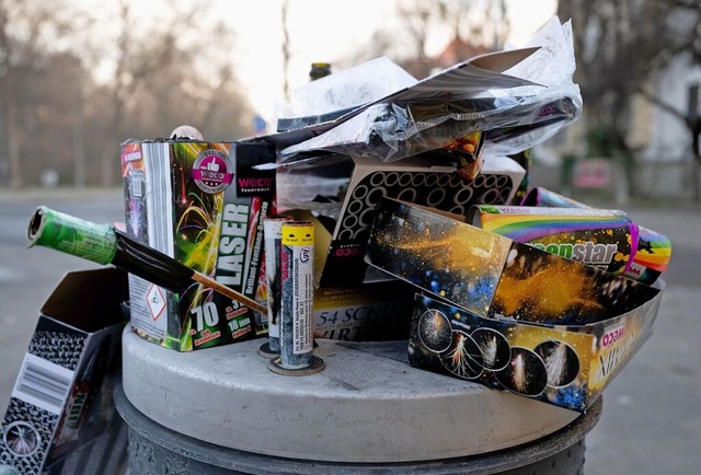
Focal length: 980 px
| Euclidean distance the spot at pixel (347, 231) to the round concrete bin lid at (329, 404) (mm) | 224 |
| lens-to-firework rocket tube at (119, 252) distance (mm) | 940 |
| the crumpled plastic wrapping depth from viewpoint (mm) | 987 |
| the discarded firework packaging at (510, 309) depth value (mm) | 939 |
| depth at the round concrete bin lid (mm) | 920 |
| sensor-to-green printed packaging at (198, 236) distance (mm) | 1031 |
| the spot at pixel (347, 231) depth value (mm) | 1072 |
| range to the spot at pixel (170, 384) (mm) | 980 |
